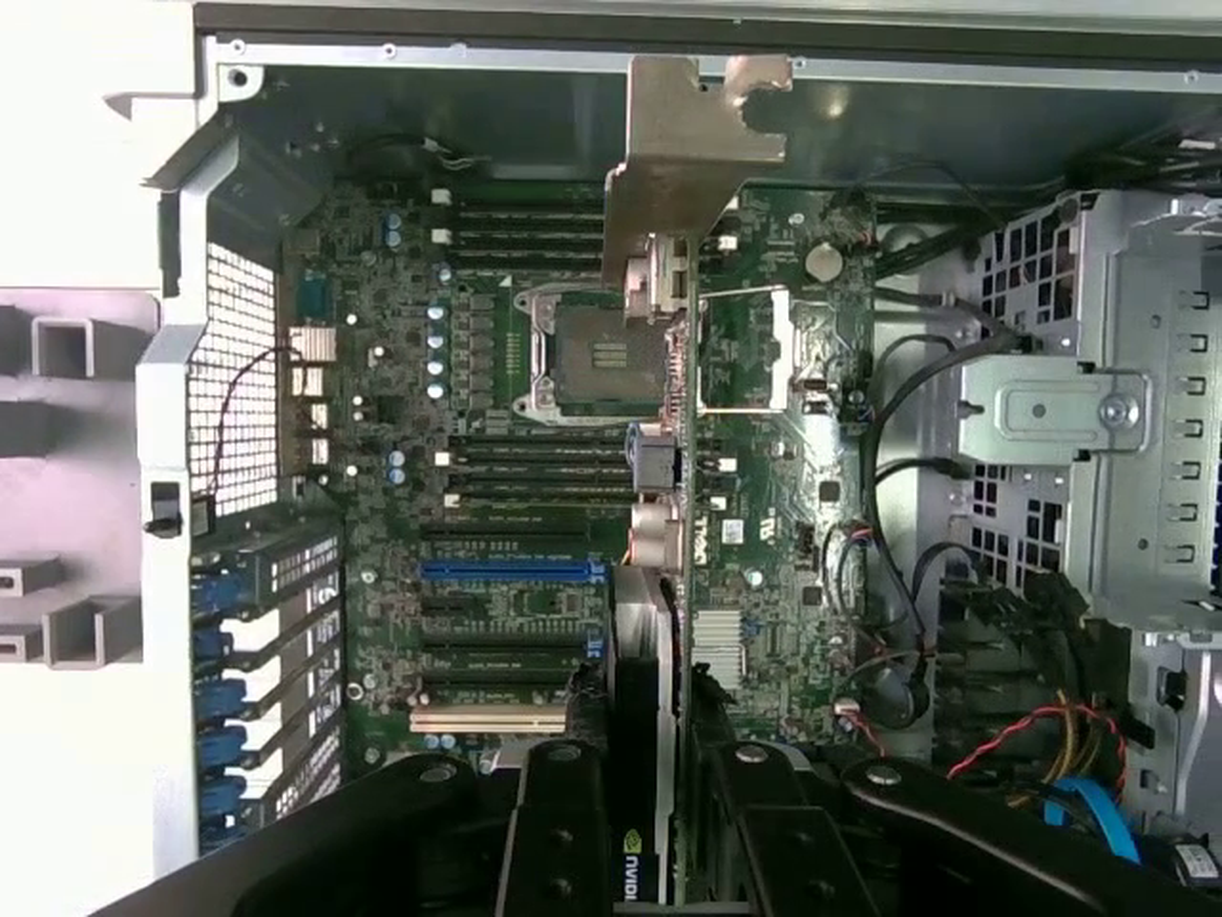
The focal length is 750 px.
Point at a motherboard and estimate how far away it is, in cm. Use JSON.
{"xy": [482, 405], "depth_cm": 40.0}
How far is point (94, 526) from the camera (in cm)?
41.6
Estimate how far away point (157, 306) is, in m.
0.410
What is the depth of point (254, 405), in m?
0.335
